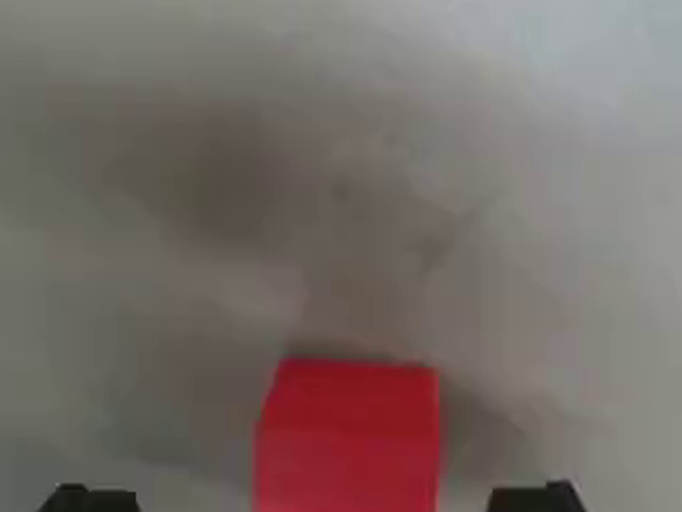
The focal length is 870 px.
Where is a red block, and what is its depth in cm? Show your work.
Location: (348, 473)
Edges: (253, 472), (440, 483)
Span in the image = √((440 - 253)² + (483 - 472)²) = 187 px
Physical span ≈ 3.5 cm
Distance from the camera = focal length × physical span / span in the image = 870 × 3.5 / 187 = 16.3 cm
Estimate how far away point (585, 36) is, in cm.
17.4
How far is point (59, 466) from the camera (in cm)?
20.0
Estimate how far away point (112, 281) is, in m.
0.188
